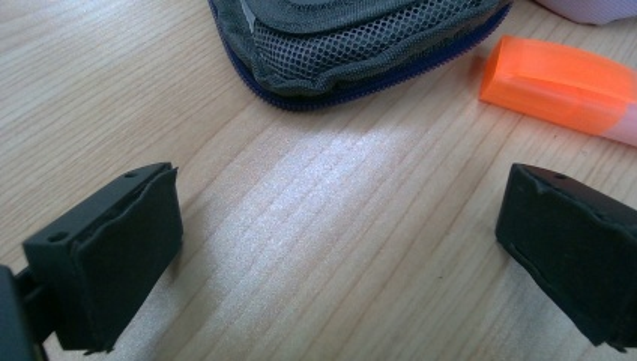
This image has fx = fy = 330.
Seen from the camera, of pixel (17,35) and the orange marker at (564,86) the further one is pixel (17,35).
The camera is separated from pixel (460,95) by 12 centimetres.
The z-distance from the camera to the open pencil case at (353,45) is 10 centimetres.
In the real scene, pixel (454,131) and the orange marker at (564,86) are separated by 3 centimetres, point to point.
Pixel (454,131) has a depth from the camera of 11 centimetres.
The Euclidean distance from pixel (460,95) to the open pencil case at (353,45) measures 4 centimetres.
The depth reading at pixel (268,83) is 11 centimetres.
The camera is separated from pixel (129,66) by 12 centimetres.
